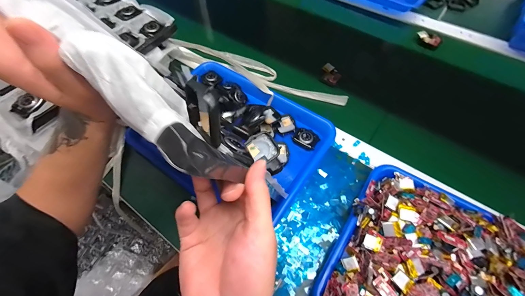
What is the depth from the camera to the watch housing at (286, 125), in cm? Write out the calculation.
Edge pixels: (283, 114), (283, 134)
Actual size across the view ≈ 3.8 cm
Size in pixels = 134 − 114 = 20 px
Focal length ≈ 240 px
Distance = focal length × actual size / size in pixels = 240 × 3.8 / 20 = 45.6 cm
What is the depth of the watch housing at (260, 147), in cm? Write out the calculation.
Edge pixels: (252, 135), (268, 162)
Actual size across the view ≈ 3.9 cm
Size in pixels = √((268 − 252)² + (162 − 135)²) = 31 px
Distance = focal length × actual size / size in pixels = 240 × 3.9 / 31 = 30.2 cm
